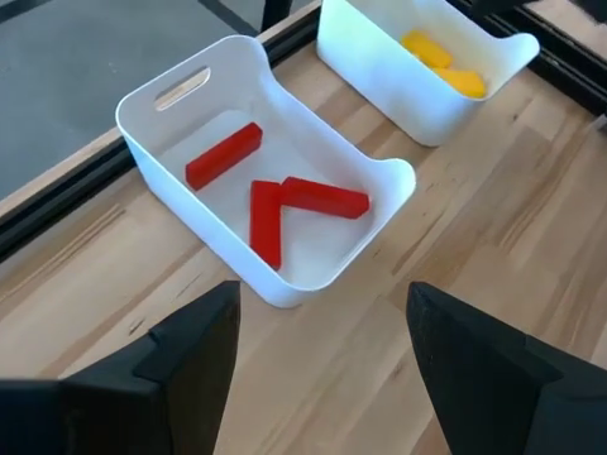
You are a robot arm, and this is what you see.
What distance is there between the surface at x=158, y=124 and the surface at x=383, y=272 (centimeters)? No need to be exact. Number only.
23
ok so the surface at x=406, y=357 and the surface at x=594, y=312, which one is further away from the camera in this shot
surface at x=594, y=312
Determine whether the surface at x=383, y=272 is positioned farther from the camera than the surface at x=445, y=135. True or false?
False
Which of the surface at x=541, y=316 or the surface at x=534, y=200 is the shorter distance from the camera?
surface at x=541, y=316
